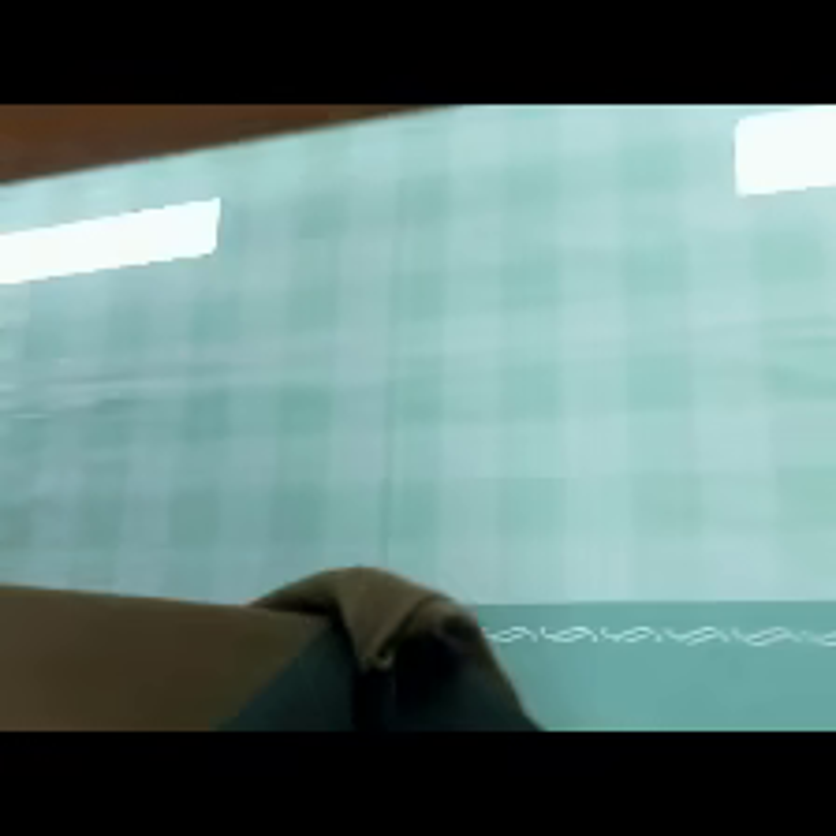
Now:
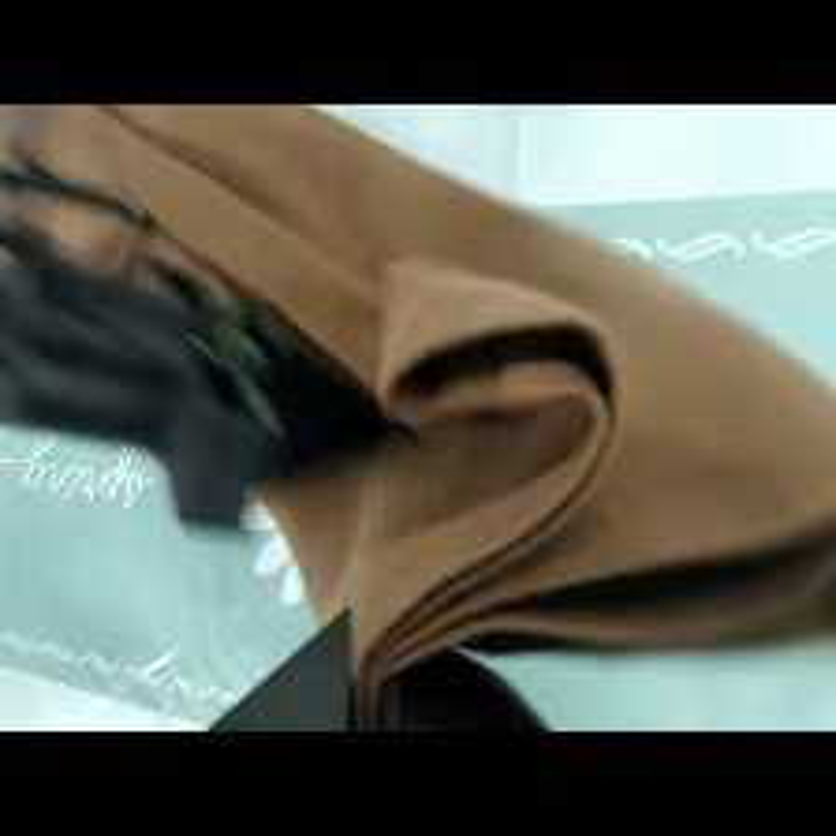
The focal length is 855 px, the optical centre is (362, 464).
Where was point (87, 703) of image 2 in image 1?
out of view
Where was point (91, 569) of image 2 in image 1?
out of view
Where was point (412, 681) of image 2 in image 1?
on the gripper
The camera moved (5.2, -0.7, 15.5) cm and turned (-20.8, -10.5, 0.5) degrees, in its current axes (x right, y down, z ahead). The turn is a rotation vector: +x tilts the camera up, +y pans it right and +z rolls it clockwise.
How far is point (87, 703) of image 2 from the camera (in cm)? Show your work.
In image 1: out of view, so can't triangulate
Estimated depth ≈ 52.6 cm
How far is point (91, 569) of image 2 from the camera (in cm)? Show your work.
In image 1: out of view, so can't triangulate
Estimated depth ≈ 51.7 cm
